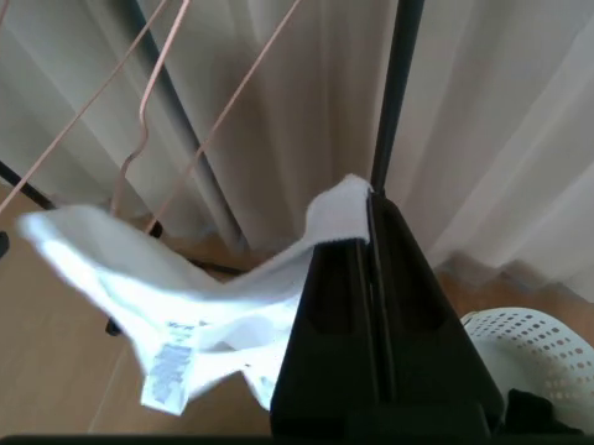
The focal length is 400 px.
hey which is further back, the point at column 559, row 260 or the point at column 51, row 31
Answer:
The point at column 559, row 260 is deeper.
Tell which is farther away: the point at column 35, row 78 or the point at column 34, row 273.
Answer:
The point at column 34, row 273, I'd say.
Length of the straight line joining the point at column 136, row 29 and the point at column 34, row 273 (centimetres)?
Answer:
roughly 115.9 centimeters
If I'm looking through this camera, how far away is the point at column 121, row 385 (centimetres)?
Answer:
Approximately 127.7 centimeters.
